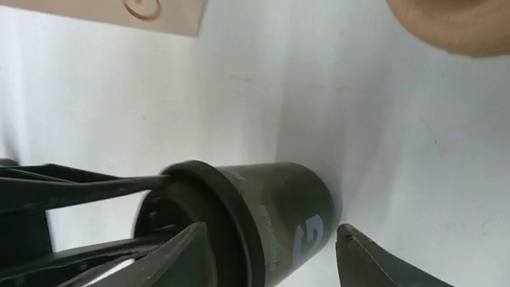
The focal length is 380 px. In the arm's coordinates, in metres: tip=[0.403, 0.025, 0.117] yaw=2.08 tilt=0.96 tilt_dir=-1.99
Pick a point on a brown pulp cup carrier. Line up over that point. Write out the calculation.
Brown pulp cup carrier: at (472, 5)
Where the gripper would land: (382, 193)
Offset right in the picture ≈ 0.057 m
Offset up in the picture ≈ 0.083 m
Picture right, in the arm's axes = (cos(yaw), sin(yaw)) = (cos(2.08), sin(2.08)) = (-0.487, 0.873)
Picture up, in the arm's axes = (-sin(yaw), cos(yaw)) = (-0.873, -0.487)
Move = offset right × picture right + offset up × picture up = 0.057 × (-0.487, 0.873) + 0.083 × (-0.873, -0.487) = (-0.100, 0.009) m
Target = tip + move = (0.403, 0.025) + (-0.100, 0.009) = (0.303, 0.034) m
Length of the move = √((-0.100)² + 0.009²) = 0.100 m
Lined up before moving (within 0.02 m)? 0.100 ≥ 0.02, so no
